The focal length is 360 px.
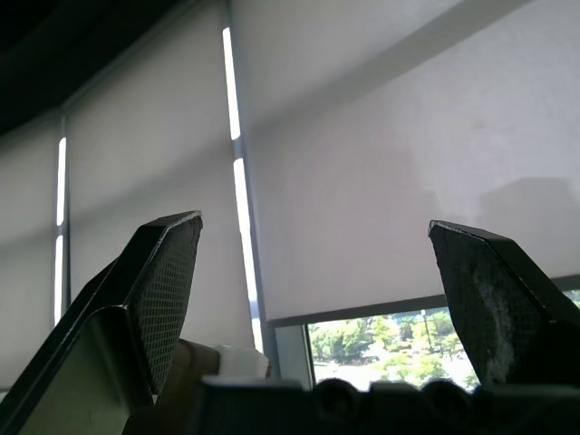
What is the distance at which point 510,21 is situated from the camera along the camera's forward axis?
79.5 cm

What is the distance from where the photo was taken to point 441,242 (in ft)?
0.324

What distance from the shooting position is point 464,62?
84.1cm

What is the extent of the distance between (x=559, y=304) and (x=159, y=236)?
79mm

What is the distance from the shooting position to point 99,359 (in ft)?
0.203

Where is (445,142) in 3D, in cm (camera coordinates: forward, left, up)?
(85.7, -37.1, 18.2)

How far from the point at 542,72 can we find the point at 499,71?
8.2 centimetres

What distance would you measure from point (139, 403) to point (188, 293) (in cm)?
2.9

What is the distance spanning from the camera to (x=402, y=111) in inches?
36.01

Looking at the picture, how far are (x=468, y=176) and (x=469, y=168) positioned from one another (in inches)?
0.75

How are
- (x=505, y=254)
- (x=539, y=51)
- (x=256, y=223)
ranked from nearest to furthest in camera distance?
(x=505, y=254), (x=539, y=51), (x=256, y=223)

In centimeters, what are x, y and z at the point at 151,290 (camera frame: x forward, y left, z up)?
(7.1, 2.8, -1.5)

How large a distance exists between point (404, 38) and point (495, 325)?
1018mm

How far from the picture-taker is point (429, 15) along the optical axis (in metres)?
0.898

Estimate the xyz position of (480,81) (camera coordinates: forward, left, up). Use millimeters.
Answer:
(820, -440, 318)

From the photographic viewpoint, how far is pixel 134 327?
64 millimetres

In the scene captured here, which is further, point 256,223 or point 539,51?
point 256,223

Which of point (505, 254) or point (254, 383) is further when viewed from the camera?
point (505, 254)

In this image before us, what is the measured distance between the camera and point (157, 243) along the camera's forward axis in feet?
0.246

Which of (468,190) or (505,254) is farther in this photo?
(468,190)

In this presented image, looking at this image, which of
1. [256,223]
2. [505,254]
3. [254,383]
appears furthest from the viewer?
[256,223]

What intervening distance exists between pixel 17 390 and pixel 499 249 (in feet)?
0.295

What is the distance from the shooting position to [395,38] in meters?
0.939
